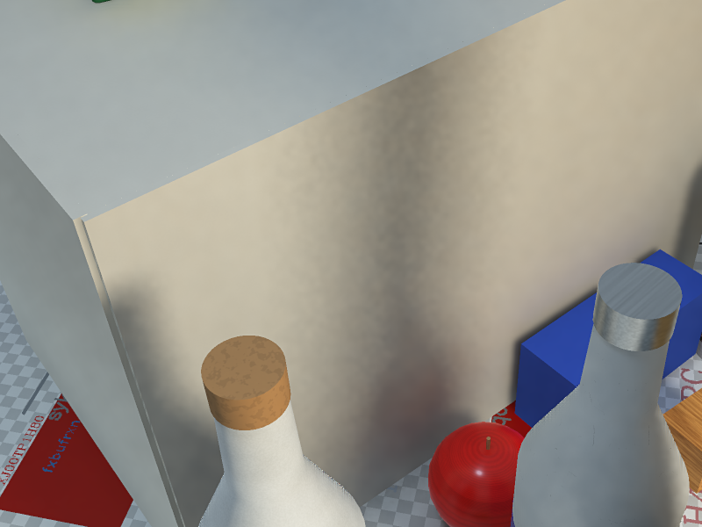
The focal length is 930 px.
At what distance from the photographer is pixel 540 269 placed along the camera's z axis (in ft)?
1.996

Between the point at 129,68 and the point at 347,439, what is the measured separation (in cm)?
25.9

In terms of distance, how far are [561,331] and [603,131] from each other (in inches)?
5.69

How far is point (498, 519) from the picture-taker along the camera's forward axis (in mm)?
565

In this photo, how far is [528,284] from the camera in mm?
609

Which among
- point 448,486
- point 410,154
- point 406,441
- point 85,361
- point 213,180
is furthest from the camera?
point 406,441

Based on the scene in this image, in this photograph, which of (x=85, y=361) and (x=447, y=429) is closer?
(x=85, y=361)

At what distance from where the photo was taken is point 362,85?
430 millimetres

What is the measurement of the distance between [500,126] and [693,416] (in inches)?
10.13

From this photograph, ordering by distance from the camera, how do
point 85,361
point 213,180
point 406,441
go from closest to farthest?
point 213,180 < point 85,361 < point 406,441

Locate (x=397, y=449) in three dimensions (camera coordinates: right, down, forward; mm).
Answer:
(31, 124, 618)

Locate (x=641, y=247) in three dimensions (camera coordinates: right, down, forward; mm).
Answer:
(213, -12, 681)

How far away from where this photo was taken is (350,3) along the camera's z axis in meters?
0.489

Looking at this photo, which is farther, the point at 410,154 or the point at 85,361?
the point at 85,361

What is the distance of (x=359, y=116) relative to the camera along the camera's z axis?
1.414ft

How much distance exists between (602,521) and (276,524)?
0.138 metres

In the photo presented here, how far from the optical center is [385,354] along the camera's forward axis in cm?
55.0

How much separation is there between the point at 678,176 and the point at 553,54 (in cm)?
21.1

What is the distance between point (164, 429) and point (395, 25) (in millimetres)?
234

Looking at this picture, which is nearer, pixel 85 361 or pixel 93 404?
pixel 85 361

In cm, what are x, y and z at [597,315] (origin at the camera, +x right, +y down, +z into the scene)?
(9.3, 2.0, 34.9)

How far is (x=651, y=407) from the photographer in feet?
1.216

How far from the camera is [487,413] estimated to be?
0.671 meters
